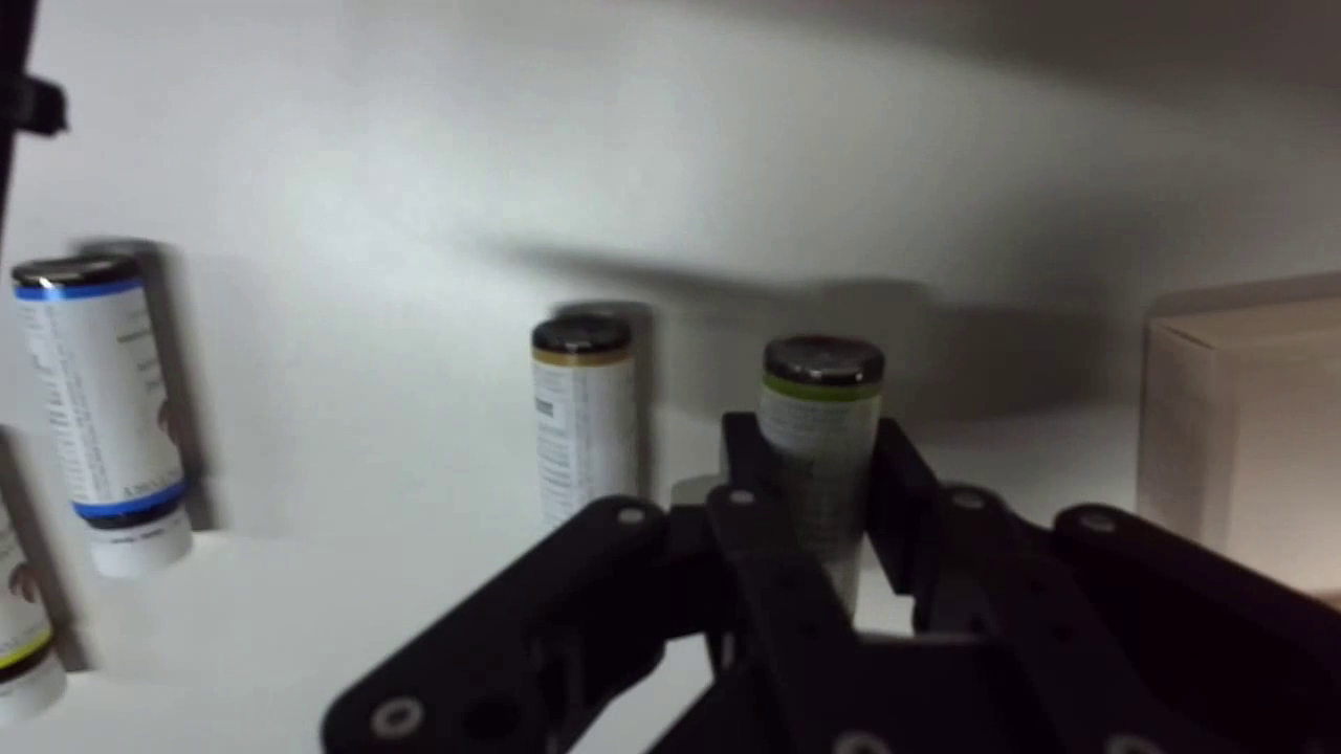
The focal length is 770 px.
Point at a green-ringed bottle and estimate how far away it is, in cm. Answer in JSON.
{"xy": [822, 402], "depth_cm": 15.1}
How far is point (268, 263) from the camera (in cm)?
19.1
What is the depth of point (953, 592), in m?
0.111
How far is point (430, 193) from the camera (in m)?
0.185
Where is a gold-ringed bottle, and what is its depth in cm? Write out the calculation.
Location: (587, 435)
Edge pixels: (536, 422), (638, 414)
Size in the image = √((638 - 536)² + (422 - 414)²) = 102 px
Physical size ≈ 2.4 cm
Depth = focal length · physical size / size in the image = 770 · 2.4 / 102 = 18.1 cm
